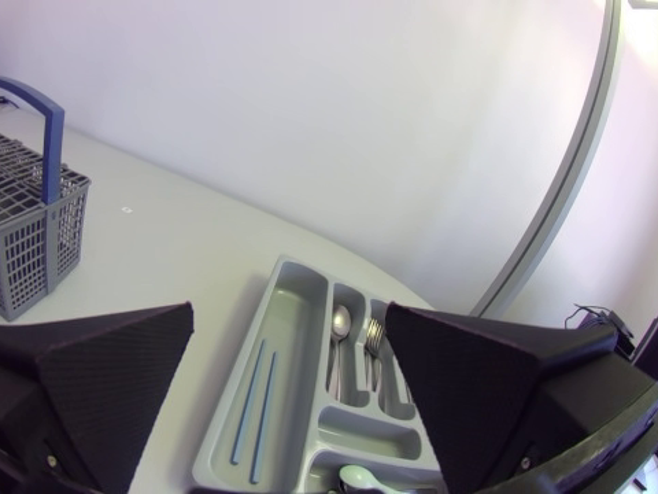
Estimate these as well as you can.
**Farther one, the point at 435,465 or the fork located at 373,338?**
fork located at 373,338

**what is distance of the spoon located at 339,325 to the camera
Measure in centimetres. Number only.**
45.4

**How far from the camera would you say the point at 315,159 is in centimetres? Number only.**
72.7

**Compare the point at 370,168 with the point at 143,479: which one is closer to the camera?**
point at 143,479

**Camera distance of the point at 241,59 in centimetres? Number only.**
60.8

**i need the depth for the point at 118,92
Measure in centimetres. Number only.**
59.9

